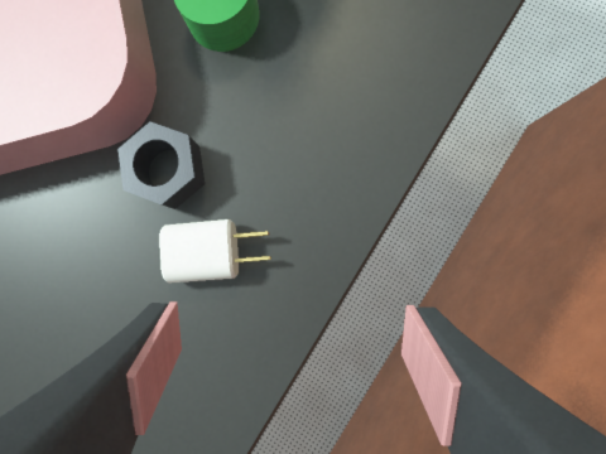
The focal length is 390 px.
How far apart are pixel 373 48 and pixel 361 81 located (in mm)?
19

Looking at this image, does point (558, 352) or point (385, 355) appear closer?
point (558, 352)

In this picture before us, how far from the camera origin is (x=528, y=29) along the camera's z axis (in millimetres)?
938

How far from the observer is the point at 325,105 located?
0.709ft

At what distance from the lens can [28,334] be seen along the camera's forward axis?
21.1 cm

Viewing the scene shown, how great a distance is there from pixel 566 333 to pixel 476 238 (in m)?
0.407

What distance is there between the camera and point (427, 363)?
0.091 metres

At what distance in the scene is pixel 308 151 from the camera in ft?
0.703

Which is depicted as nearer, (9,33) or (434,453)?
(9,33)

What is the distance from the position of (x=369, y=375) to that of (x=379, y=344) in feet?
0.232

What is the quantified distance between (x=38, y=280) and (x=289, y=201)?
153 millimetres

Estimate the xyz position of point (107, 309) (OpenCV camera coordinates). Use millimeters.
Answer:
(-110, 47, 211)

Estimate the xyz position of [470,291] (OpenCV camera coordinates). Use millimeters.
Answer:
(279, 109, 685)

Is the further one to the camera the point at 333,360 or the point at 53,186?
the point at 333,360

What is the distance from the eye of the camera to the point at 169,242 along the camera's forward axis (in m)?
0.193

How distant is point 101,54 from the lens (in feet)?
0.720

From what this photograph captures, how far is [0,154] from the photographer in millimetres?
193
